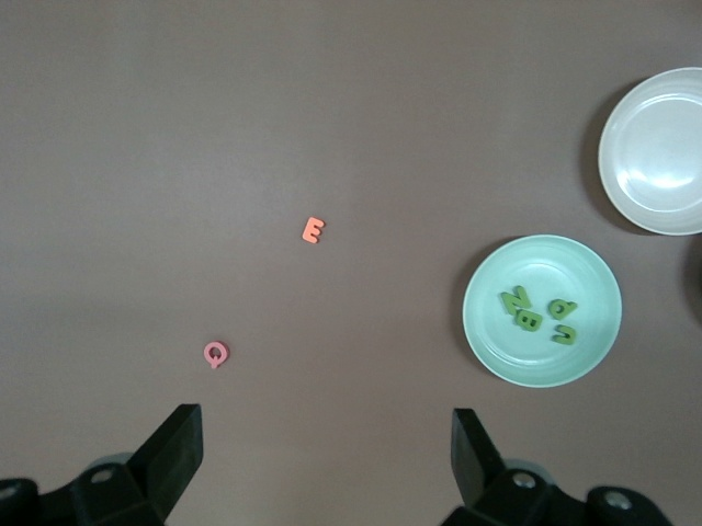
TCP to the orange letter seen at (x=313, y=229) along tool axis (mm): 412
wrist cam up-down from the gripper's centerline to the orange letter seen at (x=313, y=229) (mm; count up as positive): +77
left/right shift for the orange letter seen at (x=313, y=229) (mm; count right as positive): -45
